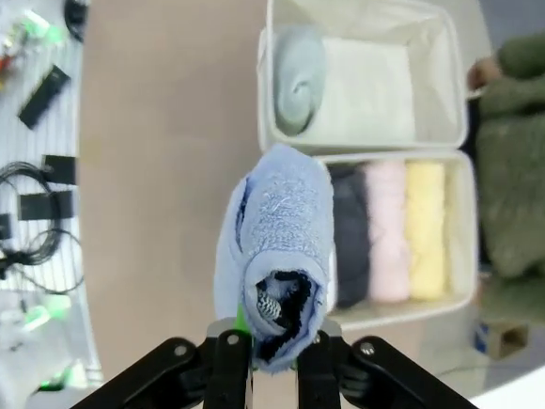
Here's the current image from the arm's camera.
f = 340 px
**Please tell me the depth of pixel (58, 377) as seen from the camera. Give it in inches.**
around 23.9 in

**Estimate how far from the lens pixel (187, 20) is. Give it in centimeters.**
around 51.5 cm

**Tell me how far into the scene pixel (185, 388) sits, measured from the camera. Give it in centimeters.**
around 9.6 cm

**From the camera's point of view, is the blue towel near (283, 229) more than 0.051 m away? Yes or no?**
yes

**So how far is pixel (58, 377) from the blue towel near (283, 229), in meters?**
around 0.806 m

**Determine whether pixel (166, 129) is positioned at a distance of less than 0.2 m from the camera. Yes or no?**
no

